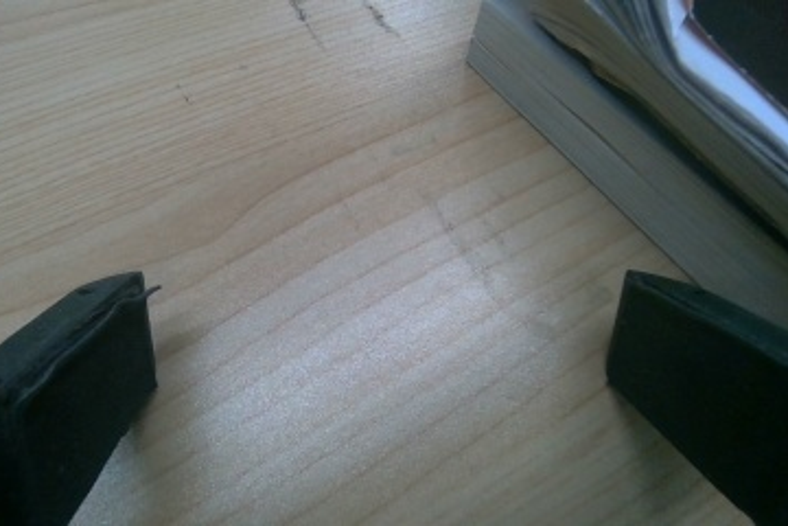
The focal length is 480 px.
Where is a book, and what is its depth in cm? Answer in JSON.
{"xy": [716, 239], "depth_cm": 9.5}
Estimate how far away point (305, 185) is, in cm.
11.8
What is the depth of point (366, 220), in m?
0.113
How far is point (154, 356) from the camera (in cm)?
9.5
